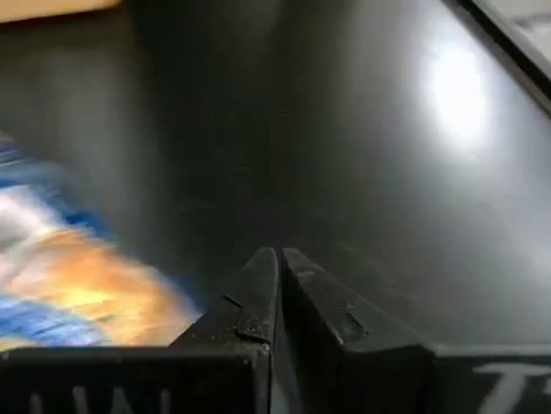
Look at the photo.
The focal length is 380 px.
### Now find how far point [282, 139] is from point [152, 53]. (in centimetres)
15.9 cm.

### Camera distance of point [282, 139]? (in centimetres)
33.7 cm.

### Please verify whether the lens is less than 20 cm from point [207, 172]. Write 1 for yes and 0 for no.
0

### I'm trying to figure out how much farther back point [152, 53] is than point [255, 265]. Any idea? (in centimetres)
27.1 cm.

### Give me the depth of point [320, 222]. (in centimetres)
30.4 cm.

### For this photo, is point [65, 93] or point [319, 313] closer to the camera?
Point [319, 313].

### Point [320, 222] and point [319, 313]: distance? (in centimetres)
23.6 cm.

